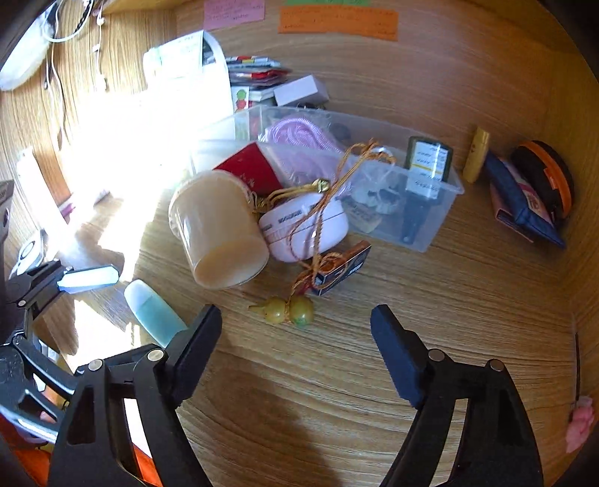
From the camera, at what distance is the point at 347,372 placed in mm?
121

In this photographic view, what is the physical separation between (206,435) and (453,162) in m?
0.503

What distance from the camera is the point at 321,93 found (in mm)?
312

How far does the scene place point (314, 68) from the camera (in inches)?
12.63

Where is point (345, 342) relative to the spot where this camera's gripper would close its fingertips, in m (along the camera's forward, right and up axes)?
(0.006, 0.030, -0.022)

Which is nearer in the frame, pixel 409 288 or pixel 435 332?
pixel 435 332

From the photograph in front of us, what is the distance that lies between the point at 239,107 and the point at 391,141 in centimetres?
23.6

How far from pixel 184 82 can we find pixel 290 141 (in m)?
0.259

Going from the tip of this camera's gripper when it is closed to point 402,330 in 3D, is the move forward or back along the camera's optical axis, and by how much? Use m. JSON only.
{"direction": "back", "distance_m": 0.047}

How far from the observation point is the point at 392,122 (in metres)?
0.343

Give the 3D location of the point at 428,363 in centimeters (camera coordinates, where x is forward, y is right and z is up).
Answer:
(6.3, 4.6, -3.9)

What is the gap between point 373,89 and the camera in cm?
31.5

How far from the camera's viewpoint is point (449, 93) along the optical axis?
259mm

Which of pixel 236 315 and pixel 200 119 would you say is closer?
pixel 236 315

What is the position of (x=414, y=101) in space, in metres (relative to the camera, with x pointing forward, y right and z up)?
(0.300, 0.204, 0.255)

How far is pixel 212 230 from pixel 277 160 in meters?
0.084

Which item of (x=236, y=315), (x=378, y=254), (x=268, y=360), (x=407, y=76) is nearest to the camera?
(x=268, y=360)

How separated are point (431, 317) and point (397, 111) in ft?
1.157

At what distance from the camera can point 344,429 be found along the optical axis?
0.096m

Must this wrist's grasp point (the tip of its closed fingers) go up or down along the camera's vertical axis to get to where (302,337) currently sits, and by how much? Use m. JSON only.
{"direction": "down", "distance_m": 0.019}

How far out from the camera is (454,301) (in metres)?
0.153

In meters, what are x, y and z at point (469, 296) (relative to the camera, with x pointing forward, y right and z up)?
(0.155, 0.149, -0.041)

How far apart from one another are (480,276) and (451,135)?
0.287 metres

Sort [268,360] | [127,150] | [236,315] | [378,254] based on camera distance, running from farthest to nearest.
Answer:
[127,150] → [378,254] → [236,315] → [268,360]

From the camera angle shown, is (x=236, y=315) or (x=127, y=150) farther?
(x=127, y=150)

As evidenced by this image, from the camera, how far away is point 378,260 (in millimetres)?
185

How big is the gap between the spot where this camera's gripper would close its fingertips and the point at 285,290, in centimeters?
3.6
